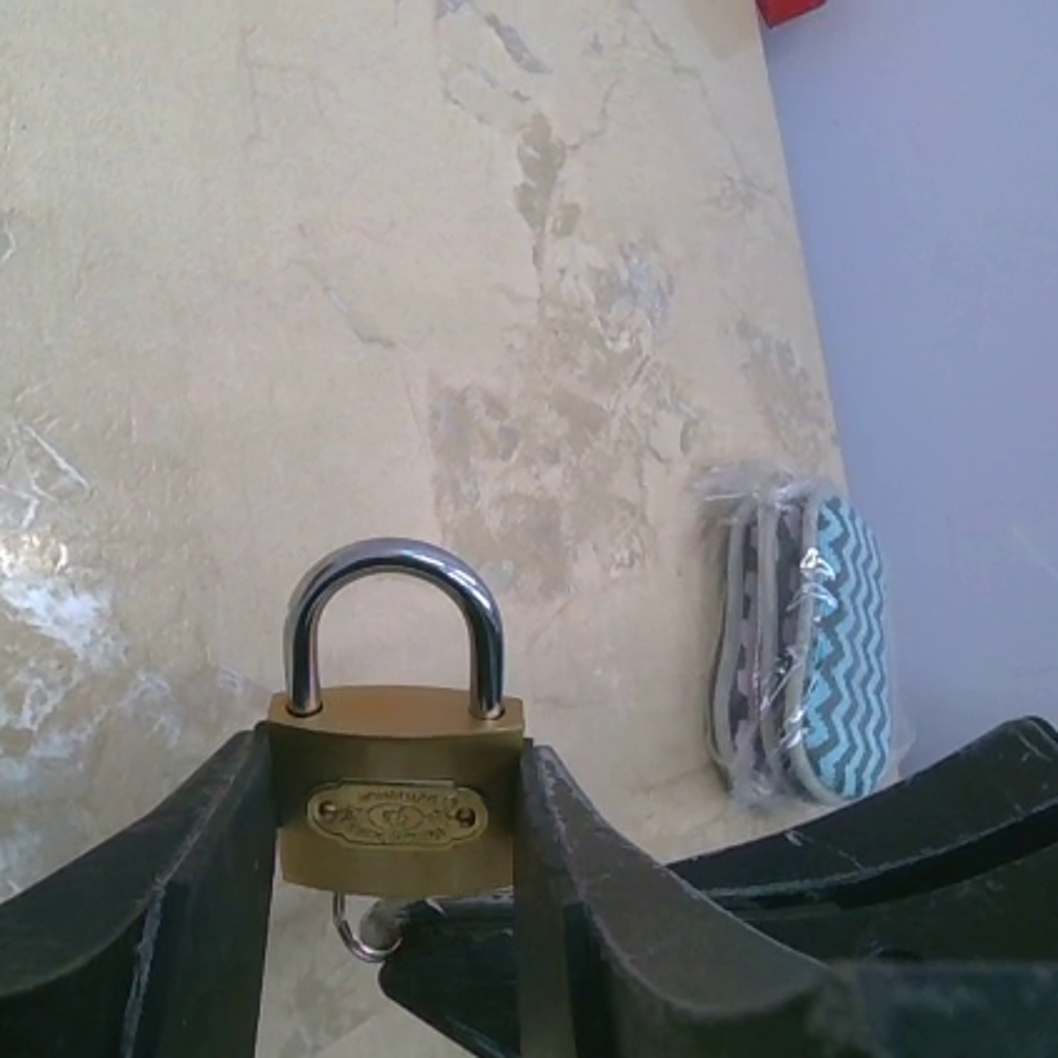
> Image-space vertical direction needed to move the steel shackle onto the padlock: up or down?
down
> The padlock wider than 7 cm? Answer yes or no.
No.
